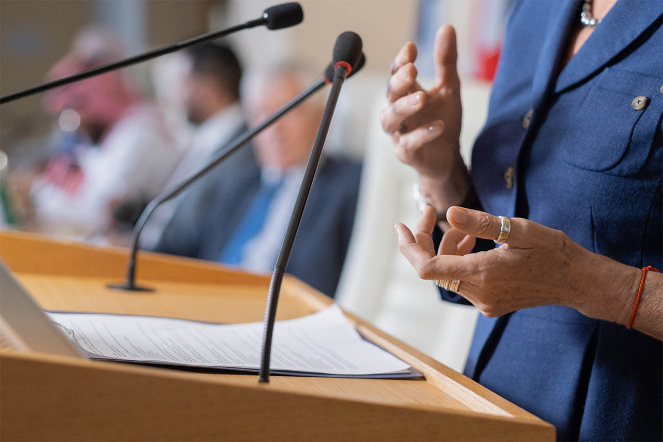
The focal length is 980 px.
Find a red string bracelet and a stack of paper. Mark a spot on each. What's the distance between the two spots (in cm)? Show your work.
Red string bracelet: pixel (639, 294), depth ≈ 87.8 cm
Stack of paper: pixel (236, 345), depth ≈ 91.4 cm
Offset across the image ≈ 36.8 cm
Depth offset = 91.4 - 87.8 = 3.6 cm
Straight-line distance = sqrt(offset across the image^2 + depth offset^2) = sqrt(36.8^2 + 3.6^2) = 37.0 cm
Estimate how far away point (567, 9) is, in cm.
105.2
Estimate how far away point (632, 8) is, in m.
0.98
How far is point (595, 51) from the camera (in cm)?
98.5
